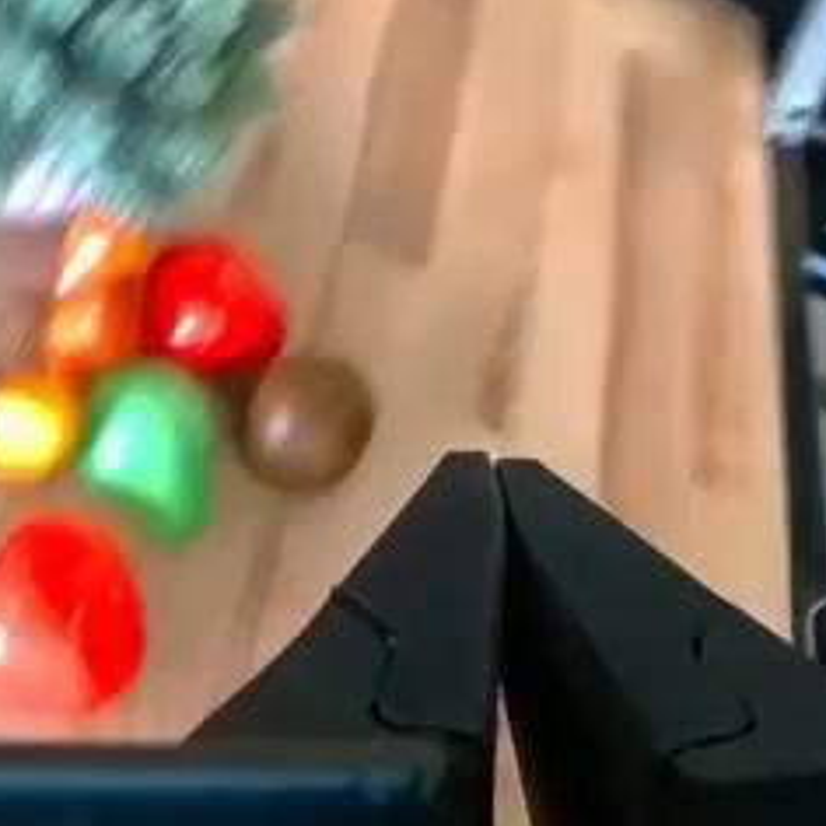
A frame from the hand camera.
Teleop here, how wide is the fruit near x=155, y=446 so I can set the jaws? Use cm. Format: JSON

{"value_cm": 4.4}

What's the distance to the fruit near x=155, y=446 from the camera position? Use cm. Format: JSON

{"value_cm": 36.9}

